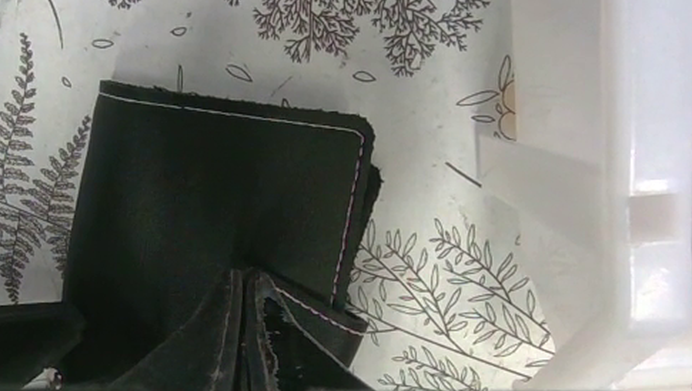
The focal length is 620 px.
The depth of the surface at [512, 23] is 6.5 inches.
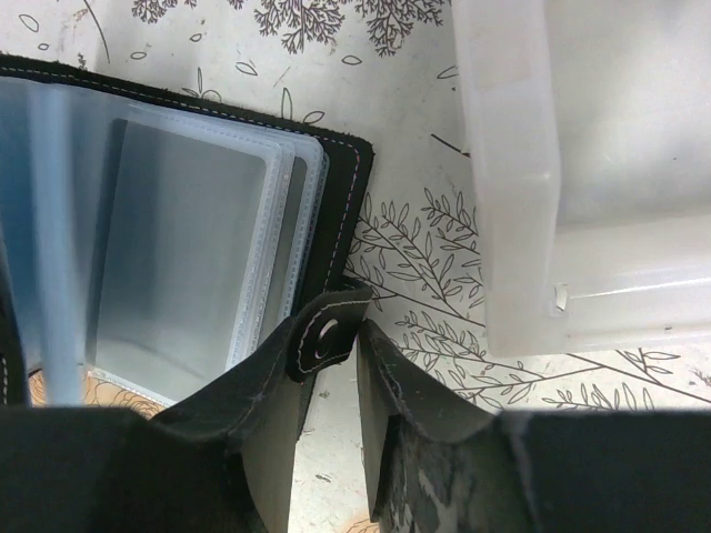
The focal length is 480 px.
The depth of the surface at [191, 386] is 6.3 inches.
